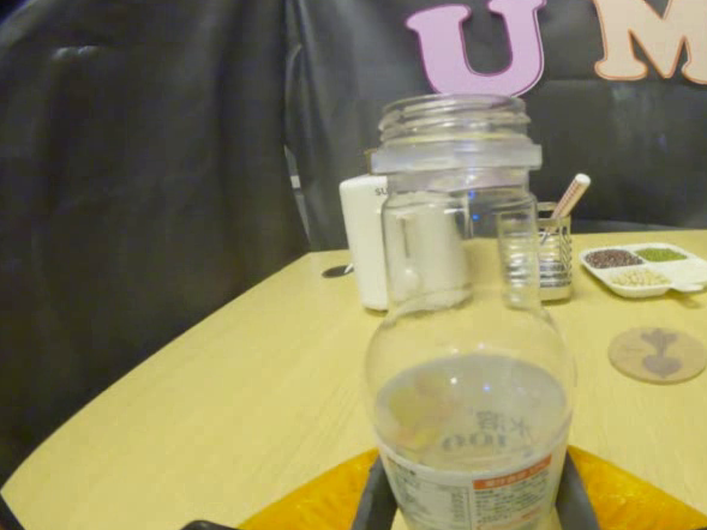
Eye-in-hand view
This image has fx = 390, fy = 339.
(1) How far apart are the spot at pixel (390, 470) and the spot at pixel (559, 138) in real space, point to point in centimetres? A rough figure will do. Answer in JSON.
Solution: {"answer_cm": 77}
(2) Work out how far the spot at pixel (559, 138) is from the camera's viewpoint. In centimetres, please. A rough figure will do. Answer in JSON.
Solution: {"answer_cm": 66}
(3) What's the z-distance of the spot at pixel (617, 461) from the camera in centimetres? A rough figure will do. Answer in JSON.
Solution: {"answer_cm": 15}
(4) Where along the depth axis is the spot at pixel (594, 155), counting from the camera in centimetres? A rough figure will do. Answer in JSON.
Solution: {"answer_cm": 64}
(5) The spot at pixel (334, 319) from the spot at pixel (617, 461), distance in centimetres? A rough figure will do. Answer in JSON.
Solution: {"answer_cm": 31}
(6) For this image, determine the depth of the spot at pixel (423, 275). In centimetres, please. A rough figure will do. Answer in JSON.
Solution: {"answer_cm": 9}
(7) What distance is there between the spot at pixel (594, 155) and the spot at pixel (460, 12) in centimetres? A rough figure will do. Answer in JSON.
Solution: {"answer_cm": 46}
(8) Camera-to-spot at pixel (334, 319) range in centimetres? A rough figure will do. Answer in JSON.
Solution: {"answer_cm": 41}
